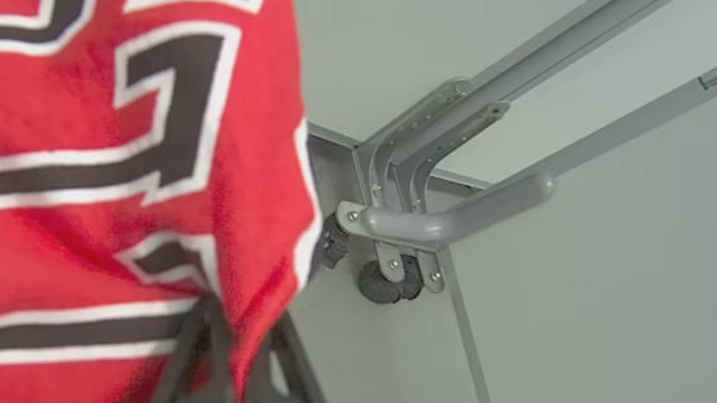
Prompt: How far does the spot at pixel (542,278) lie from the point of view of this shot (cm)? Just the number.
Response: 77.3

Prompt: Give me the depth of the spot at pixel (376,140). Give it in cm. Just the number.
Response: 87.1

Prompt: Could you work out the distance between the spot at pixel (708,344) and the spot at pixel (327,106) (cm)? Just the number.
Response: 48.0

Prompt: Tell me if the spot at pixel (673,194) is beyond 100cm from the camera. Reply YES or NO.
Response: NO

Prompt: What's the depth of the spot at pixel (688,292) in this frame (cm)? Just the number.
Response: 67.4

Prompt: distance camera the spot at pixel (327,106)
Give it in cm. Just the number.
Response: 81.9

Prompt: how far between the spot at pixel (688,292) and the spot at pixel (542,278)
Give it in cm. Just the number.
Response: 14.8

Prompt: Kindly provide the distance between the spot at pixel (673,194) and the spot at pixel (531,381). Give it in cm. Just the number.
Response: 24.4

